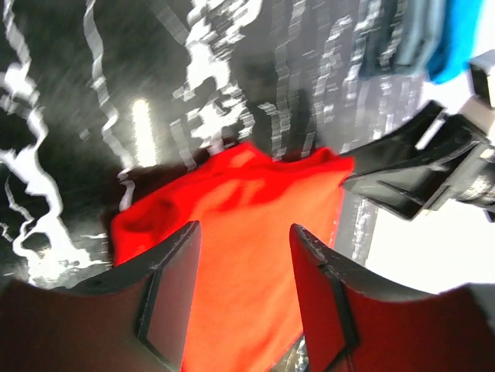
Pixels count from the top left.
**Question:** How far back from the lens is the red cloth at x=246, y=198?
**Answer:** 191 mm

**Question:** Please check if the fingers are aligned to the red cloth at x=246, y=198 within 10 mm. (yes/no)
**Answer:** no

